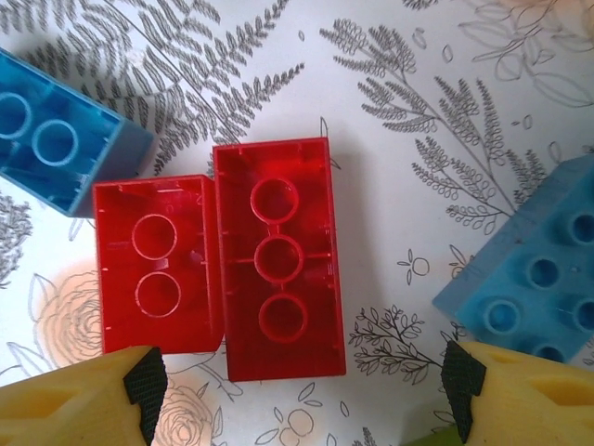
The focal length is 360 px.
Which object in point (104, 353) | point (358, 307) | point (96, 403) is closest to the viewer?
point (96, 403)

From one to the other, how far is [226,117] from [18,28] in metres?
0.081

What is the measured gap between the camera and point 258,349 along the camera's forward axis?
0.336ft

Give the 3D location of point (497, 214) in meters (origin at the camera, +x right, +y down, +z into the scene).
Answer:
(0.065, -0.003, 0.118)

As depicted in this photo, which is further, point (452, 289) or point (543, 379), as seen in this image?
point (452, 289)

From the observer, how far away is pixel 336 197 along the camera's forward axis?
12.0cm

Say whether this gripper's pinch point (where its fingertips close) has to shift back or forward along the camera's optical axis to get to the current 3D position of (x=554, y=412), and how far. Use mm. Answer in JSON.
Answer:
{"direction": "back", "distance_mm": 35}

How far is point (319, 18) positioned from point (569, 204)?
0.096m

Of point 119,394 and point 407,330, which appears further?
point 407,330

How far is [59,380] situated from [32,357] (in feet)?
0.218

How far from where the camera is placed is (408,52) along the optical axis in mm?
120

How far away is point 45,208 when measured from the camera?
0.123 m

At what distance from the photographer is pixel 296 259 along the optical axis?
0.102 metres

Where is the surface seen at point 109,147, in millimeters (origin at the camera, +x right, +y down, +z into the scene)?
(-53, -21, 100)

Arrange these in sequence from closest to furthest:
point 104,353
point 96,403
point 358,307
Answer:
point 96,403
point 104,353
point 358,307

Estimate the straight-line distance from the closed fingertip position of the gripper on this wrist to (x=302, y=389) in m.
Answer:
0.031

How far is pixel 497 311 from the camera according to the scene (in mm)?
98

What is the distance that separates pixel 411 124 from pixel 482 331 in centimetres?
6.7

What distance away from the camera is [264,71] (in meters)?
0.122

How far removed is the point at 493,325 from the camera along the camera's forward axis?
3.86 inches

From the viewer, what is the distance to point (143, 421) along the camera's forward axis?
82 mm

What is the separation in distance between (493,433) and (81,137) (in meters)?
0.125

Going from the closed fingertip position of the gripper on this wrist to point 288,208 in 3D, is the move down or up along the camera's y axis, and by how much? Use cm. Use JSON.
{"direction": "up", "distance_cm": 4.0}

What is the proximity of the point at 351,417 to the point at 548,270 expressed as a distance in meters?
0.074

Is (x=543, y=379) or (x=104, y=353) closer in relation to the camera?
(x=543, y=379)

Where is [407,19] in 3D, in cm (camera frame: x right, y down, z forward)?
(3.6, -6.8, 12.1)

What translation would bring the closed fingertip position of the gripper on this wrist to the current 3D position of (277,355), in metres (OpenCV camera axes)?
(-0.007, 0.002, 0.009)
